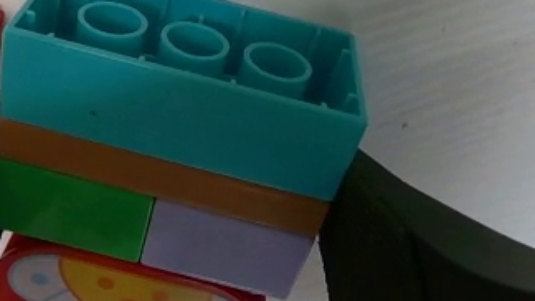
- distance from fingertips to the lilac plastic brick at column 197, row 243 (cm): 2.9
